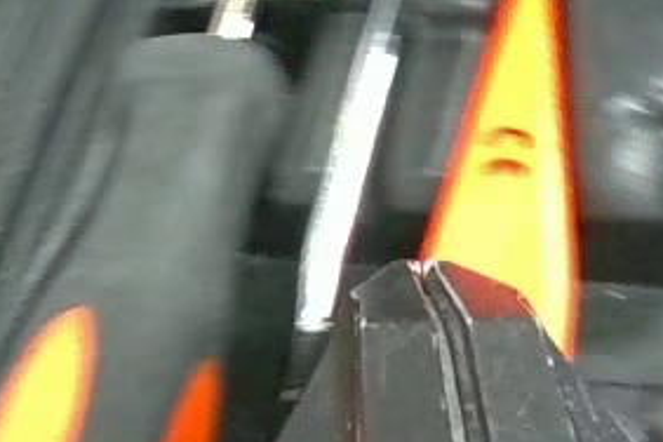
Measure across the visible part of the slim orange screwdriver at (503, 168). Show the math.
Real size ≈ 1.5 cm
Edges: (450, 168), (572, 168)
Size in pixels = 572 − 450 = 122 px
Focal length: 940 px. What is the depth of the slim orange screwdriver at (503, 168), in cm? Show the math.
Distance = focal length × real size ÷ size in pixels = 940 × 1.5 ÷ 122 = 11.6 cm
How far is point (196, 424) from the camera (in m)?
0.099
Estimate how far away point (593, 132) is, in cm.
11.3
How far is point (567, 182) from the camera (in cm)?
11.2
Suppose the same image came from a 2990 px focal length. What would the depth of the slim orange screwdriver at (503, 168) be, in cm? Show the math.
Distance = focal length × real size ÷ size in pixels = 2990 × 1.5 ÷ 122 = 36.8 cm
